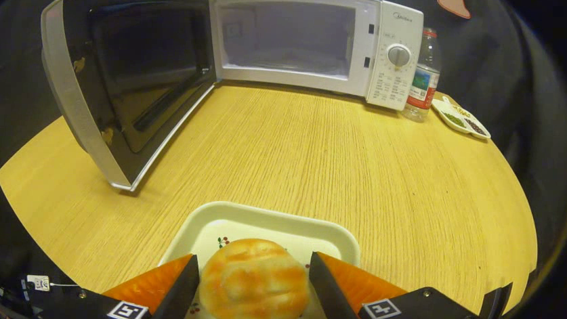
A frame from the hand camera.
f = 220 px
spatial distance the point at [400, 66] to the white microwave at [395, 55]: 0.8 inches
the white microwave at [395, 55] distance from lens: 11.5 inches
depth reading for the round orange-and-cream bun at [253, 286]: 4.3 inches
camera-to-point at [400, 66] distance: 11.9 inches
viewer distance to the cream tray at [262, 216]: 7.1 inches
